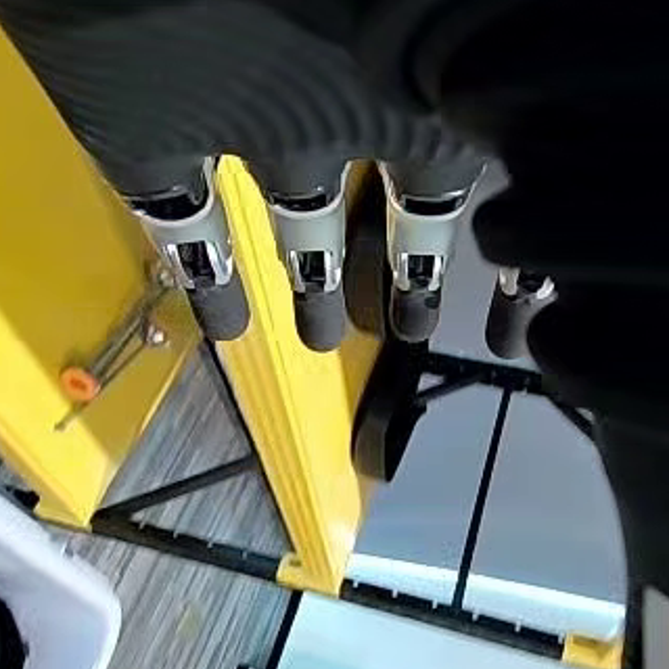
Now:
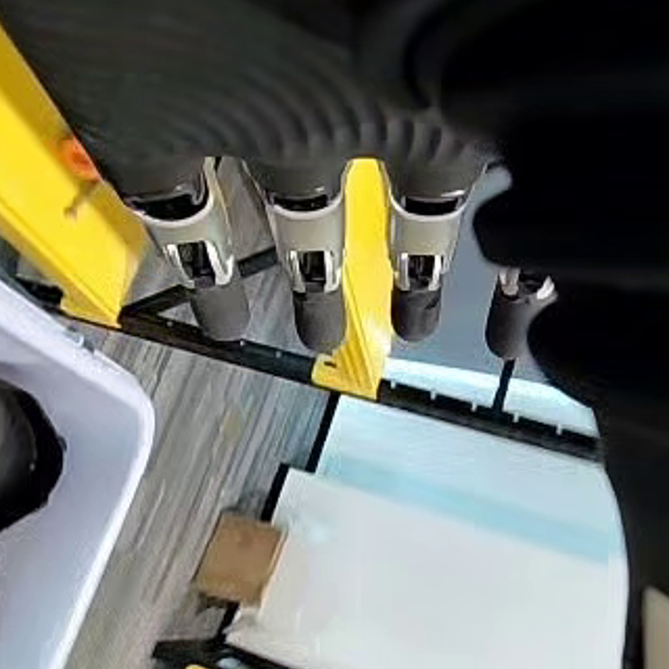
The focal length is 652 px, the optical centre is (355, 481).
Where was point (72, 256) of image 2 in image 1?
[53, 464]
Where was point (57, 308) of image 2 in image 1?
[34, 512]
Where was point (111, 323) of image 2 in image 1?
[83, 525]
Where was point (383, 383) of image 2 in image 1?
[346, 582]
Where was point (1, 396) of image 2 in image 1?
out of view
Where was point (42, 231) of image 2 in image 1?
[29, 446]
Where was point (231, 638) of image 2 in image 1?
out of view
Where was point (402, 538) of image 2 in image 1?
out of view
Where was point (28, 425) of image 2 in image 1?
out of view
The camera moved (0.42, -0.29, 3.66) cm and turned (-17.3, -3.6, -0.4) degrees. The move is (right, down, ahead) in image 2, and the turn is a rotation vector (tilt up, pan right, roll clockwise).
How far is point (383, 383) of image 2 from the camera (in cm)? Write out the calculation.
Match in image 1: (346, 582)
Lens distortion: small
Without the rotation = (346, 582) rotated by (17.3, 3.6, 0.4) degrees = (387, 384)
Parallax in x = 387 − 383 = 4 px, too small to triangulate
Estimated depth ≈ 77.9 cm
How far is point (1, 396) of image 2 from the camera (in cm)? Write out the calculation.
Match in image 1: out of view, so can't triangulate
Estimated depth ≈ 45.7 cm
